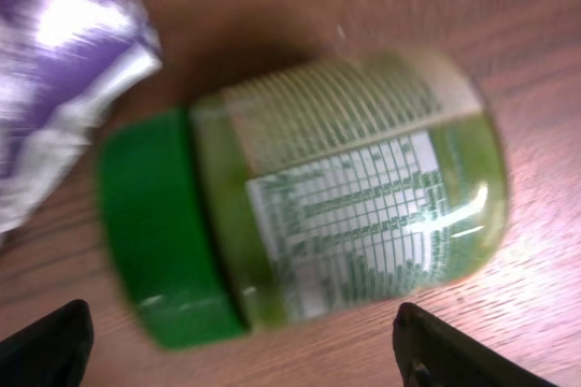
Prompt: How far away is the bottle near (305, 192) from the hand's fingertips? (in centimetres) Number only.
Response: 4.5

